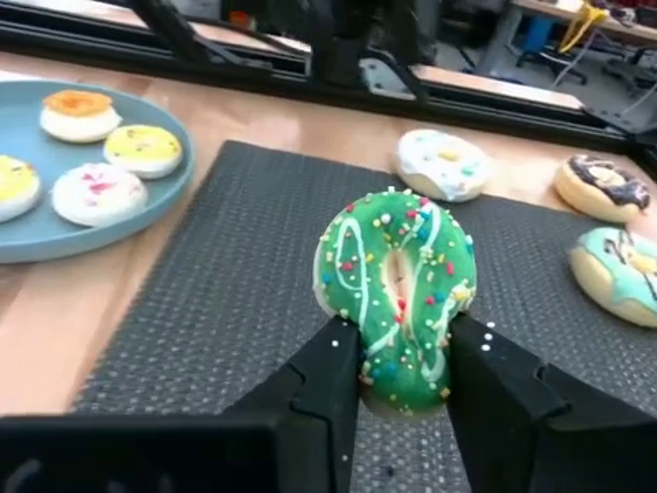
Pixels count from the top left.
Q: Of the two, the green donut at pixel 396,301 and the spot at 579,19, which one is farther back?
A: the spot at 579,19
Q: Depth estimate for the spot at 205,215, please. Give it in metres.
A: 0.29 metres
Q: Could you estimate how far the spot at 249,281 is from the camera? Give it in metres.
A: 0.25 metres
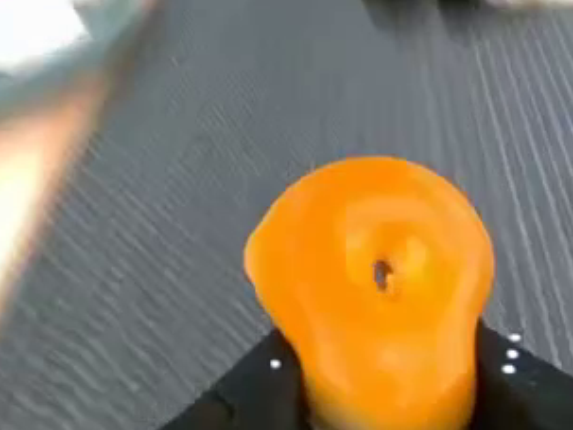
Q: Of the two, the spot at 142,247 and the orange donut at pixel 371,328, which one is farther back?
A: the spot at 142,247
Q: Depth estimate for the spot at 451,222, please. Give it in metres.
A: 0.10 metres
Q: Could you estimate how far the spot at 27,23 is from the camera? Give it in metres.
A: 0.26 metres
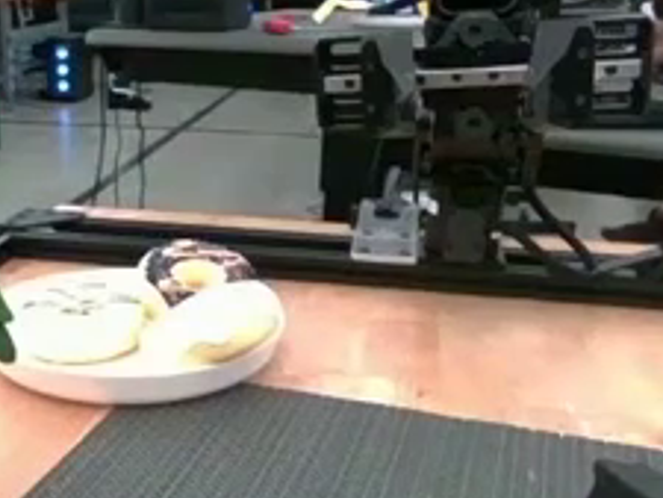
Q: Of the two, the spot at 219,42 and the spot at 620,293, which one is farther back?
A: the spot at 219,42
Q: Depth estimate for the spot at 452,293, please. Give it in metres.
A: 0.75 metres
Q: Could you estimate how far the spot at 602,243 is from the camera? Give it in metres.
A: 0.84 metres
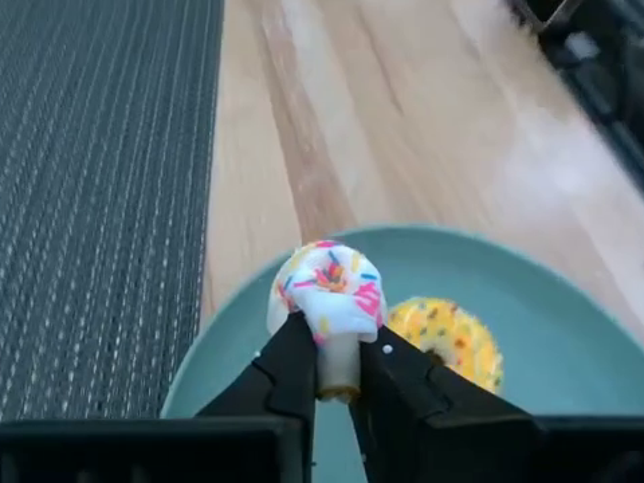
Q: Of the two, the yellow donut at pixel 446,340 and the spot at 281,302, which one is farther back?
A: the yellow donut at pixel 446,340
Q: Depth estimate for the spot at 534,255, please. Give it in metres.
A: 0.22 metres
Q: Could you estimate how far the spot at 23,215 is from the camera? Give it in metres.
A: 0.18 metres
